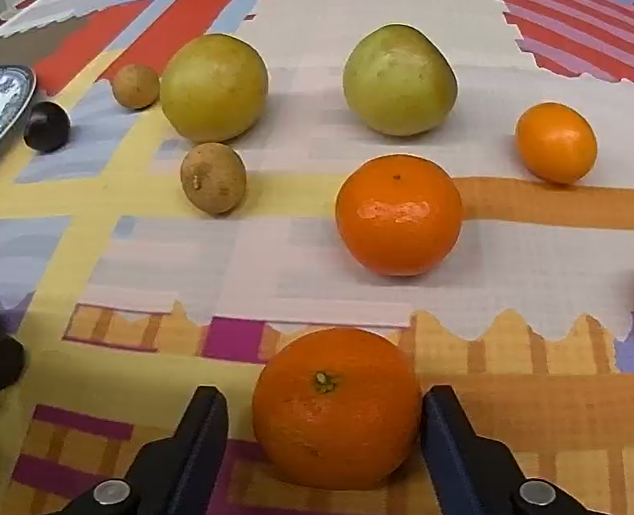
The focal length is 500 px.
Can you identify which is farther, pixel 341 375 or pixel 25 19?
pixel 25 19

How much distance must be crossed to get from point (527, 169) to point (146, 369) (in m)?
0.167

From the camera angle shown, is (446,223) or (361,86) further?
(361,86)

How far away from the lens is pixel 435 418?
0.335 ft

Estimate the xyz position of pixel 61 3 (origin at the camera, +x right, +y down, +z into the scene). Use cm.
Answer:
(-30.7, -30.5, 48.2)

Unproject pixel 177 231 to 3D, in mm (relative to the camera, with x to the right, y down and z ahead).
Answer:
(-55, -10, 189)

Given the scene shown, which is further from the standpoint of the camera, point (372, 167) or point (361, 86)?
point (361, 86)

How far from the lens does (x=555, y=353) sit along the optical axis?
13.8 centimetres

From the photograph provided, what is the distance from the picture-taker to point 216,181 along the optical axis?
0.587 feet

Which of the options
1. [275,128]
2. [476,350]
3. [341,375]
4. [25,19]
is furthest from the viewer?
[25,19]

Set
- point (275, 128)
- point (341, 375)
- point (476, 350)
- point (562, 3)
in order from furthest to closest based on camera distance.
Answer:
point (562, 3) > point (275, 128) > point (476, 350) > point (341, 375)

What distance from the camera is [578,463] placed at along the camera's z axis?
0.115 m

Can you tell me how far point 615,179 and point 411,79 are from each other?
99 mm

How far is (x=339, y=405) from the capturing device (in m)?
0.103

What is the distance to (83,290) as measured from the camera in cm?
17.4

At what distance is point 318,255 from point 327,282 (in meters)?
0.012

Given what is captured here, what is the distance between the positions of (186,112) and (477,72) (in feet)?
0.518

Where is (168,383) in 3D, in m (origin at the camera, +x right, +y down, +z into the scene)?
(-0.046, 0.039, 0.145)

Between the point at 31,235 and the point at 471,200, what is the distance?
19.0cm

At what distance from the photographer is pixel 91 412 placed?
140mm

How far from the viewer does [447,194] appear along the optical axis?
0.145 meters

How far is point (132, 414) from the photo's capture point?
139mm

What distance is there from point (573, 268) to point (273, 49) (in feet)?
0.727
